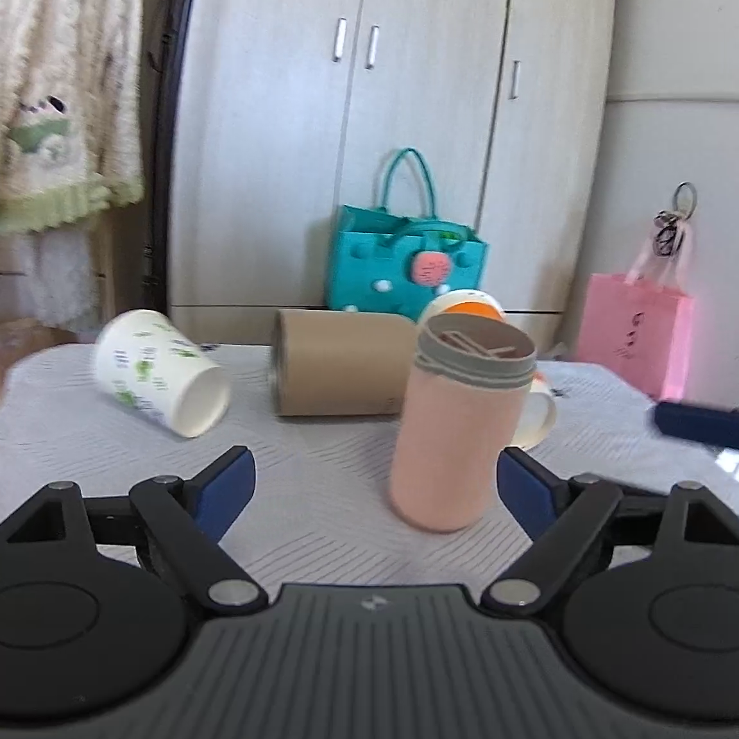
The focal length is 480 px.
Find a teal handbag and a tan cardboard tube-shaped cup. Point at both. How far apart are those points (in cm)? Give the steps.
Teal handbag: pixel (407, 261), depth: about 87.1 cm
Tan cardboard tube-shaped cup: pixel (340, 364), depth: about 31.7 cm
Offset across the image: about 18.3 cm
Depth offset = 87.1 - 31.7 = 55.4 cm
Total distance = sqrt(offset across the image^2 + depth offset^2) = sqrt(18.3^2 + 55.4^2) = 58.3 cm
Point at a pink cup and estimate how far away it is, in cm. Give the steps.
Location: (455, 434)
Opposite edges: (401, 412), (513, 434)
Apparent span = sqrt((513 - 401)^2 + (434 - 412)^2) = 114 px
True span: about 5.7 cm
Distance = focal length * true span / apparent span = 480 * 5.7 / 114 = 24.0 cm
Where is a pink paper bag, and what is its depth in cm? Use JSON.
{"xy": [638, 338], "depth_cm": 92.5}
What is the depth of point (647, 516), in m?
0.083
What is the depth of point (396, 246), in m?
0.852
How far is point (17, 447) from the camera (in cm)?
24.3
